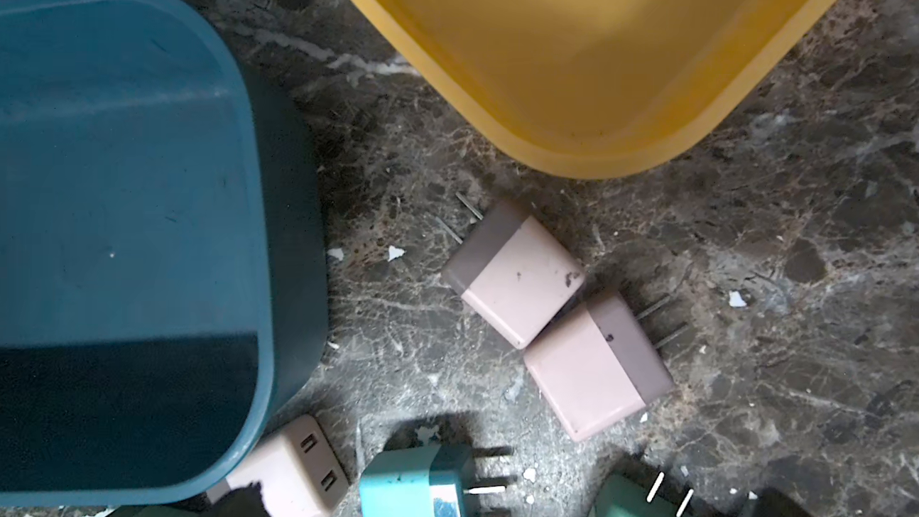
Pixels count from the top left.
**Question:** Is the pinkish beige plug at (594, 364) narrower than a width of 0.97 inches? Reply YES or NO.
**Answer:** NO

**Question:** If the pinkish beige plug were picked up and set down at the teal bin at (78, 270), which way would it have moved across the image: left or right?
**Answer:** left

**Question:** As seen in the frame, should the pinkish beige plug be carried up or down to reach the teal bin at (78, 270)?
**Answer:** up

